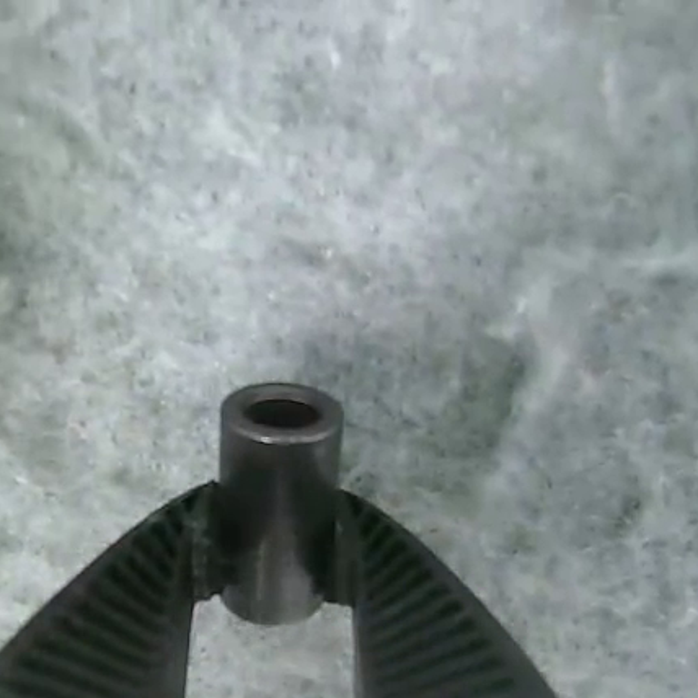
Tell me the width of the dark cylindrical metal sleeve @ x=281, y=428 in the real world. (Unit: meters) Maybe 0.019 m.
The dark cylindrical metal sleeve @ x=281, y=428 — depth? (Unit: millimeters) Roughly 122 mm from the viewpoint.
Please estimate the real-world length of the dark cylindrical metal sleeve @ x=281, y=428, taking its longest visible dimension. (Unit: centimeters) 3.9 cm, roughly.
